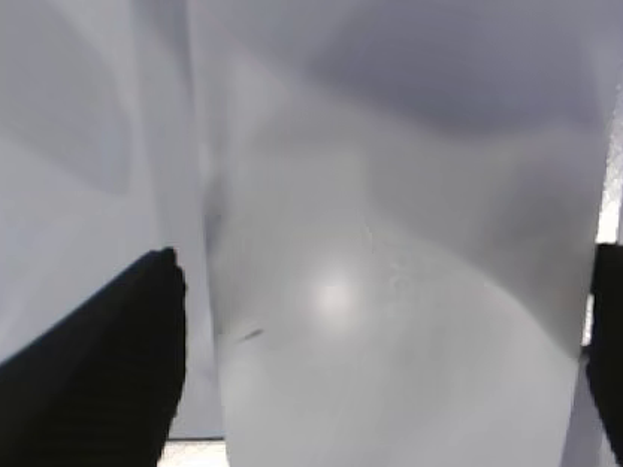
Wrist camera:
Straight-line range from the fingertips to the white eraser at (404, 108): 3.3 cm.
